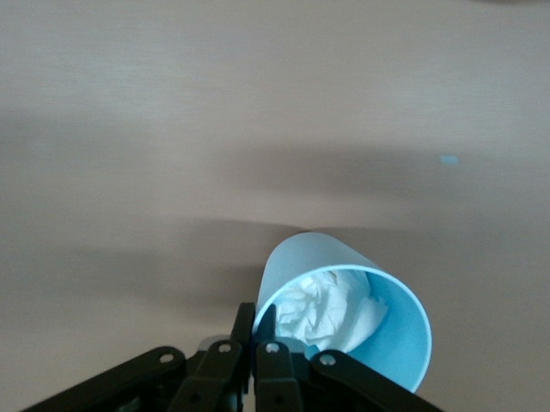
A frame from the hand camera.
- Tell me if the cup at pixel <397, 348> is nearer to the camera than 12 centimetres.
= No
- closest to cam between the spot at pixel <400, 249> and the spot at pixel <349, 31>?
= spot at pixel <349, 31>
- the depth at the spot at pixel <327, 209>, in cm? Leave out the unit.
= 21.6
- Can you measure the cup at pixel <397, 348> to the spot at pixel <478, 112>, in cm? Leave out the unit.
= 15.1
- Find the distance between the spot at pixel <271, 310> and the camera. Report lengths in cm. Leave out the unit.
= 15.2
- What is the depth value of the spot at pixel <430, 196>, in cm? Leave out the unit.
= 21.8
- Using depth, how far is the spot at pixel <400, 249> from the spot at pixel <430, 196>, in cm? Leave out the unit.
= 4.1
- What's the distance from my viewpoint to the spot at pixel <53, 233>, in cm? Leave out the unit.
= 20.9
